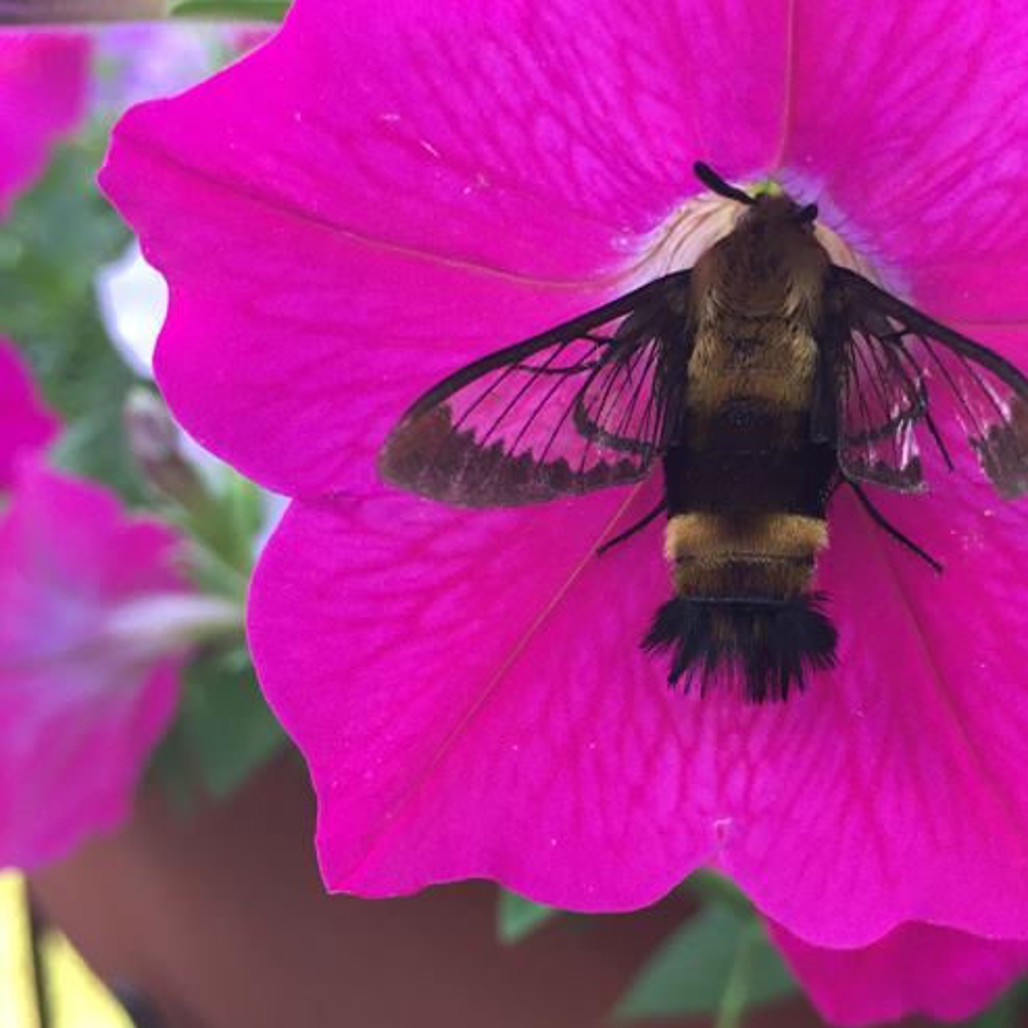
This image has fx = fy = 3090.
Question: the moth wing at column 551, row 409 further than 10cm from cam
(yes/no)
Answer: yes

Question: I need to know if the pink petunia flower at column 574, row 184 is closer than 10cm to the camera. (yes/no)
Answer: no

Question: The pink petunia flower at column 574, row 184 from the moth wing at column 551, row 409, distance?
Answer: 1.4cm

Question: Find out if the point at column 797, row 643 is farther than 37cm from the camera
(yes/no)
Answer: no

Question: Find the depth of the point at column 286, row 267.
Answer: 19.0cm

